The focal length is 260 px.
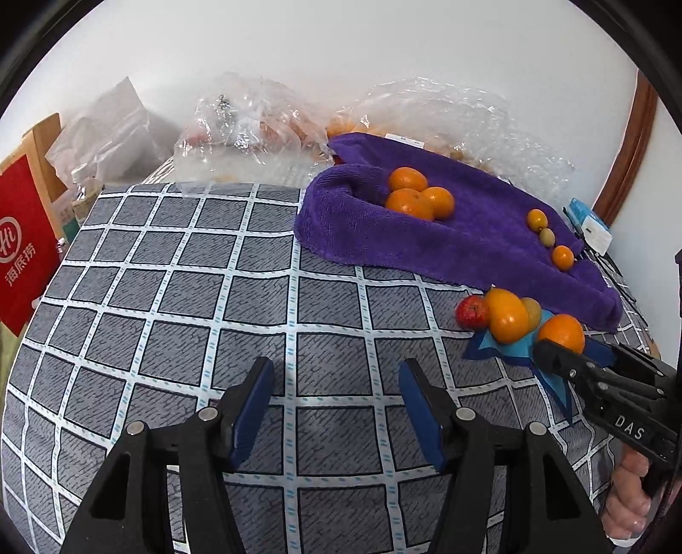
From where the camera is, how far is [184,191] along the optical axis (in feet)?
0.620

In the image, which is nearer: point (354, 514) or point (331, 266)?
point (354, 514)

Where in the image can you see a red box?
(21, 247)

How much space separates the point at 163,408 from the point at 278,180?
8.35 inches

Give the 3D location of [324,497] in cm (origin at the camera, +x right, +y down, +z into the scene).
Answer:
(-0.5, 8.2, 8.3)

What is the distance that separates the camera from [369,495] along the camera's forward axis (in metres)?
0.086

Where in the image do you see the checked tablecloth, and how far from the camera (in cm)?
[171,298], 13.3 cm

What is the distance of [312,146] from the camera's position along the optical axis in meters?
0.247

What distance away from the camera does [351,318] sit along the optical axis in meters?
0.148

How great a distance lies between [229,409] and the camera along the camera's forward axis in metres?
0.075

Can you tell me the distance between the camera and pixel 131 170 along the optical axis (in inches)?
11.76

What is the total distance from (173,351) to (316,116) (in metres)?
0.317

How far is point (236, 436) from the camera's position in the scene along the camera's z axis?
0.212 feet

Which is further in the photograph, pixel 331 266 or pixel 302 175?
pixel 302 175

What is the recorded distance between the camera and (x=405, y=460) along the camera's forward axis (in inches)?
3.90

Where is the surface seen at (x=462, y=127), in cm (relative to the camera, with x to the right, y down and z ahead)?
(21.0, -28.3, 33.7)

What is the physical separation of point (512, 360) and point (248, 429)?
0.163m

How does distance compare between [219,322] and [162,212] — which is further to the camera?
[162,212]

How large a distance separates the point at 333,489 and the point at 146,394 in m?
0.097
